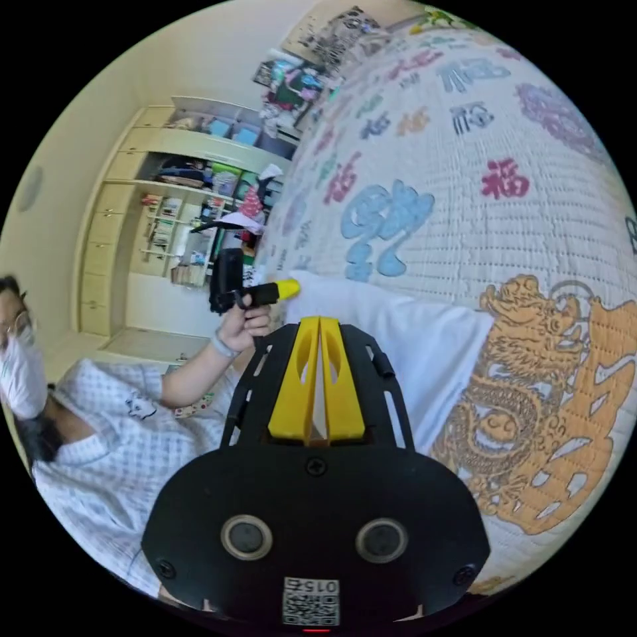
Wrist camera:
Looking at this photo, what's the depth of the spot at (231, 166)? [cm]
Estimated at 161 cm.
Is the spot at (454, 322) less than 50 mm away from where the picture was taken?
no
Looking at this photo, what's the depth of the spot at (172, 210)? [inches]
Roughly 69 in from the viewpoint.
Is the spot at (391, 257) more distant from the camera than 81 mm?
yes
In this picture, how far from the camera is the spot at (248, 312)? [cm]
29 cm or so.
